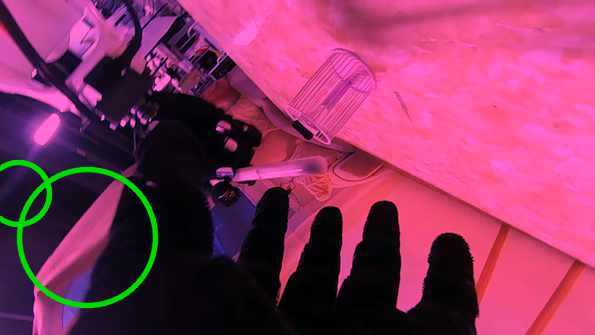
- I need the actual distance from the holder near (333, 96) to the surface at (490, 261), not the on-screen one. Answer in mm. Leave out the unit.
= 351
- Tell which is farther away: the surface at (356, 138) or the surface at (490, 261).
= surface at (356, 138)
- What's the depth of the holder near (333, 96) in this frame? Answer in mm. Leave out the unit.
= 344
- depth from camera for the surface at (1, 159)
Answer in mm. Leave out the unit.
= 2465
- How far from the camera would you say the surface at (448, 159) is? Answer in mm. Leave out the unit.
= 368
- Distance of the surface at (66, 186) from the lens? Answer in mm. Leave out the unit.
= 2914
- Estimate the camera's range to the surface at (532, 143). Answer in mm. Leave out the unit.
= 232
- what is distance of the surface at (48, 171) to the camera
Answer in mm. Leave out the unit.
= 2781
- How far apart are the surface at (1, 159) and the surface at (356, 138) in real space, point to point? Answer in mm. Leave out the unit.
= 3594
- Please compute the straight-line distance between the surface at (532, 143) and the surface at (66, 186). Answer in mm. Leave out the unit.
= 3938
